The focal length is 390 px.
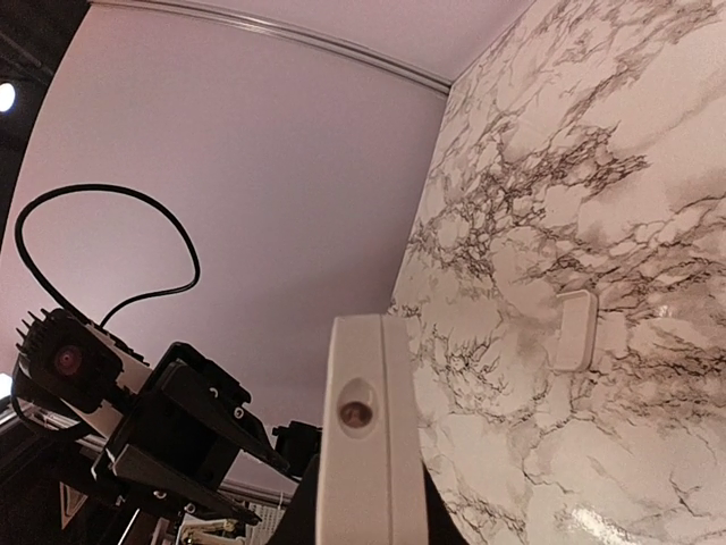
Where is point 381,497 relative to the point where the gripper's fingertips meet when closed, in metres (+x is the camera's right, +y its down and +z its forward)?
(0.002, -0.019, -0.045)

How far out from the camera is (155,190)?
2.432 feet

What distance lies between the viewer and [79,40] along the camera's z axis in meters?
0.70

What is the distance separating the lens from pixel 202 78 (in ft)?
2.48

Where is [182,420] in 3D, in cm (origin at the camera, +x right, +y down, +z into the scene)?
(-9.9, 8.6, 19.8)

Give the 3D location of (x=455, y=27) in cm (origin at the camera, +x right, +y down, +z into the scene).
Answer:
(18.6, -44.4, 60.9)

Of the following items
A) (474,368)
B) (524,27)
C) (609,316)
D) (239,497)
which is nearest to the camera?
(609,316)

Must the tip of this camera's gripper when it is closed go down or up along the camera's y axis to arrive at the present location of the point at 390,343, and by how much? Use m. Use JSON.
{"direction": "up", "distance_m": 0.038}

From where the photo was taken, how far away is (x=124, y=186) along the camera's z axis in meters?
0.73

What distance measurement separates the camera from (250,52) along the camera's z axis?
0.77m

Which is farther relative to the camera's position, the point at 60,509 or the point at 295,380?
the point at 60,509

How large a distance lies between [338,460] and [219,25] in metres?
0.98

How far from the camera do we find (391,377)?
0.215 feet

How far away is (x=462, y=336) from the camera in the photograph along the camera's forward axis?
41.3 cm

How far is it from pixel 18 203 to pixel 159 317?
470 millimetres

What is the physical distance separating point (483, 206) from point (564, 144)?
15.3 cm

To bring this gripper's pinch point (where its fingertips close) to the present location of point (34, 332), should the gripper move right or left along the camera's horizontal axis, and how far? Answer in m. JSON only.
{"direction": "left", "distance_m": 0.142}

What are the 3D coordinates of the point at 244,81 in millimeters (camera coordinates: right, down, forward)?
(-241, -414, 770)

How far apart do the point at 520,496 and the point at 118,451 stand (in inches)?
10.31

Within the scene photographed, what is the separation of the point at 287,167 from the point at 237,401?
62.5cm

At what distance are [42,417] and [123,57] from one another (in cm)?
88.1

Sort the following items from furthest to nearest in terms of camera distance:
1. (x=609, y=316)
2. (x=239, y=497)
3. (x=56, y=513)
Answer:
1. (x=56, y=513)
2. (x=239, y=497)
3. (x=609, y=316)

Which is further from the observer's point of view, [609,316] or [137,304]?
[137,304]

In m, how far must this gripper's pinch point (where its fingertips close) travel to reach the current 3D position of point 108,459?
0.17

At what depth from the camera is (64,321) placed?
0.467 ft

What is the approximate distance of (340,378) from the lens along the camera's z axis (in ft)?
0.21

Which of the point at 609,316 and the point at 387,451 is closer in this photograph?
the point at 387,451
